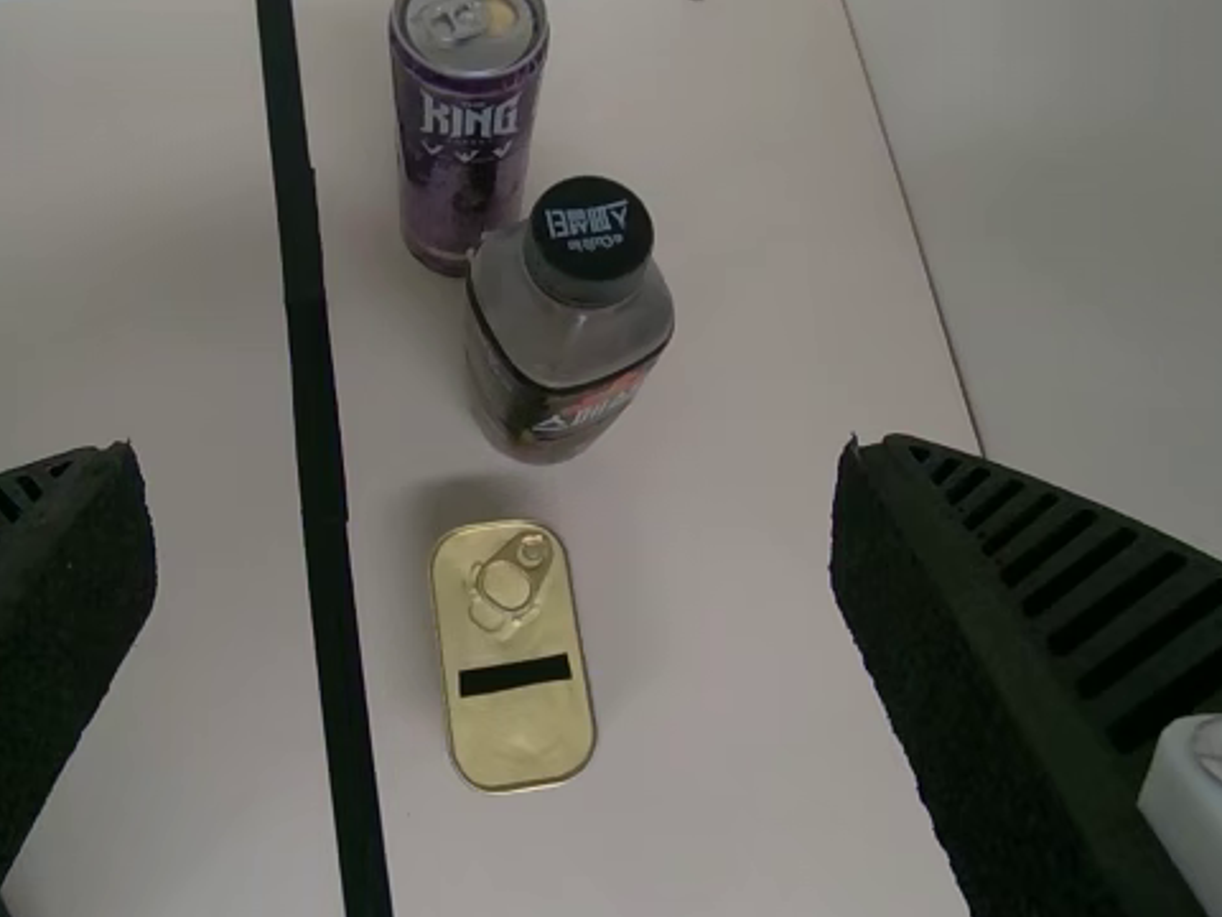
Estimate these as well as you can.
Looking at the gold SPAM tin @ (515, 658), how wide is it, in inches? 2.1 in
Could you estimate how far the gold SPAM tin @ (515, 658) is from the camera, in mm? 383 mm
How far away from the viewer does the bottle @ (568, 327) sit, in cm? 33.1 cm
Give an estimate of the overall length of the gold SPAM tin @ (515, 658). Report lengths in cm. 10.0 cm
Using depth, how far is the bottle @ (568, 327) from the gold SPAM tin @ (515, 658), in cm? 13.4 cm
